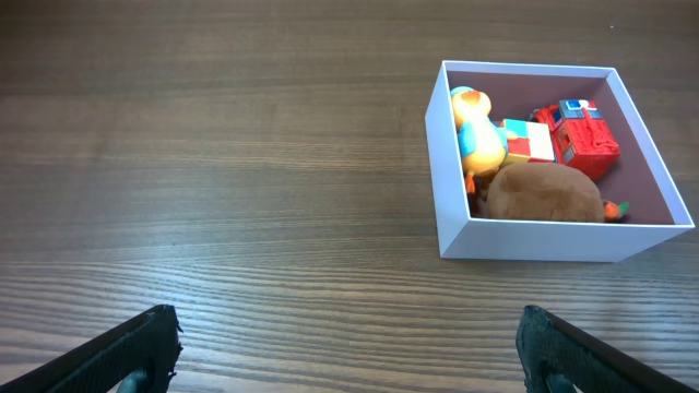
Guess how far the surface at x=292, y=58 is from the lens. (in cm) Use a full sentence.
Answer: The distance between the lens and the surface at x=292, y=58 is 50.7 centimeters.
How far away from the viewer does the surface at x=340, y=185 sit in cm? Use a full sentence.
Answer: The range from the camera to the surface at x=340, y=185 is 40.6 centimeters.
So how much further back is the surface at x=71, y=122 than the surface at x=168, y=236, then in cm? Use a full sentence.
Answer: Seen from the camera, the surface at x=71, y=122 lies further off than the surface at x=168, y=236 by about 7.1 centimeters.
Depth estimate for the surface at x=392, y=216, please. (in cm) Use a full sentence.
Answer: Relative to the camera, the surface at x=392, y=216 sits at a depth of 38.9 centimeters.
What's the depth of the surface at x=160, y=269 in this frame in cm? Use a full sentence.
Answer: The range from the camera to the surface at x=160, y=269 is 35.5 centimeters.
